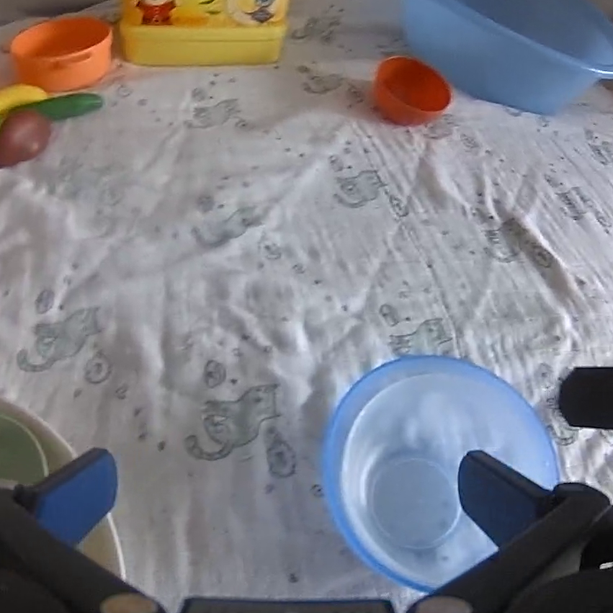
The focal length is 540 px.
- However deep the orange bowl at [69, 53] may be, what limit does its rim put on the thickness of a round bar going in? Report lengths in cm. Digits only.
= 8.7
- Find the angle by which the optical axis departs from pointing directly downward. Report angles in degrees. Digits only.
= 38
